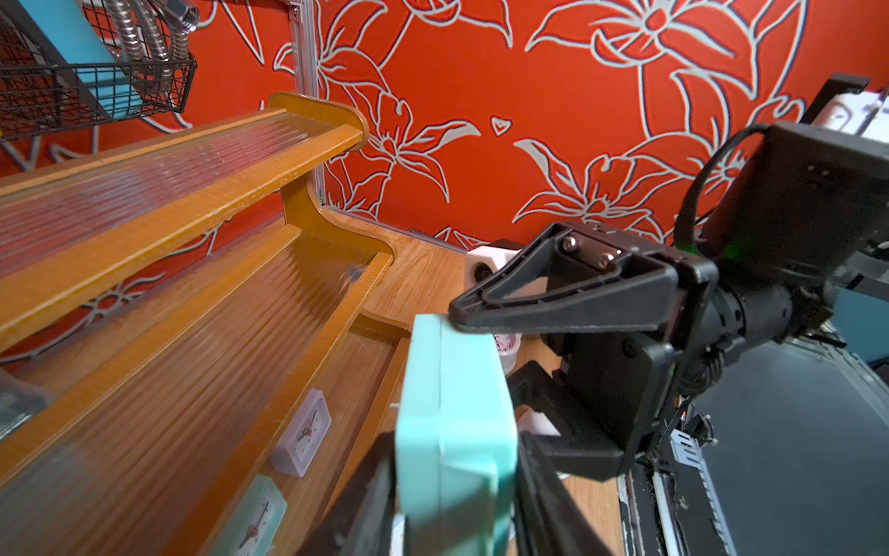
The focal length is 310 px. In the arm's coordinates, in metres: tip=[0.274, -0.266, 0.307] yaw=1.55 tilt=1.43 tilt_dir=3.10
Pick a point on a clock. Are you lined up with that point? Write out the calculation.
Clock: pixel (294, 450)
Spot straight below the gripper: (449, 445)
Gap right in the picture: about -0.117 m
Gap up in the picture: about 0.101 m
Picture right, in the arm's axes = (cos(yaw), sin(yaw)) = (cos(1.55), sin(1.55)) = (0.021, 1.000)
Picture up, in the arm's axes = (-sin(yaw), cos(yaw)) = (-1.000, 0.021)
Move = gap right * picture right + gap up * picture up = -0.117 * (0.021, 1.000) + 0.101 * (-1.000, 0.021) = (-0.103, -0.115) m
Goal = tip + move = (0.274, -0.266) + (-0.103, -0.115) = (0.171, -0.381) m
Distance to move = sqrt((-0.103)^2 + (-0.115)^2) = 0.154 m
Lined up (within 0.02 m)? 0.154 >= 0.02, so no
